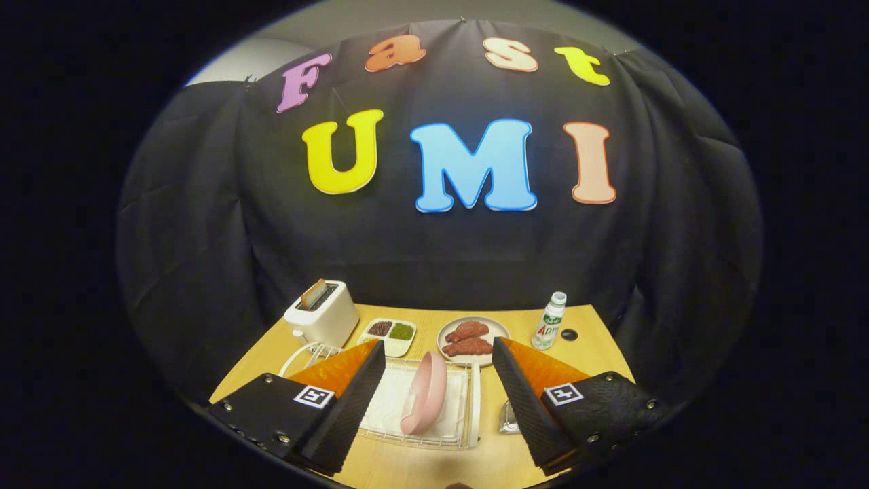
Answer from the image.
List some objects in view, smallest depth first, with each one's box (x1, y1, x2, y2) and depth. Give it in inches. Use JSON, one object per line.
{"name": "white bottle", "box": [531, 291, 566, 350], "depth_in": 18.0}
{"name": "bread slice", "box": [301, 278, 327, 310], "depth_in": 19.9}
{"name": "white toaster", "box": [284, 280, 359, 348], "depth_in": 20.3}
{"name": "brown meat piece", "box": [443, 337, 492, 357], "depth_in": 20.6}
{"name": "blue letter M", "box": [410, 119, 537, 212], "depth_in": 20.8}
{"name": "brown meat piece", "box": [445, 321, 489, 343], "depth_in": 23.0}
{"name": "round plate", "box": [437, 316, 510, 367], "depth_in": 23.3}
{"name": "yellow letter U", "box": [301, 109, 384, 194], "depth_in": 24.1}

